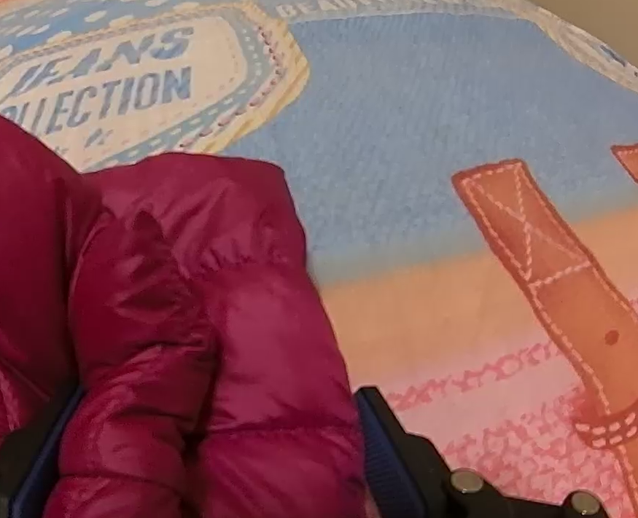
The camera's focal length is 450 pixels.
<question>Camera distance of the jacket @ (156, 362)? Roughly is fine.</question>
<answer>About 9 cm from the camera.</answer>
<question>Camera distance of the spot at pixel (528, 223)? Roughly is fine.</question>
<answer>About 18 cm from the camera.</answer>
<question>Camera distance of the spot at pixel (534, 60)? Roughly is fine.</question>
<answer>About 30 cm from the camera.</answer>
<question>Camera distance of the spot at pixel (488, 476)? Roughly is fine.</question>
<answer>About 11 cm from the camera.</answer>
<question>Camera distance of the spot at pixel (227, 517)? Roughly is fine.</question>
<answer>About 8 cm from the camera.</answer>
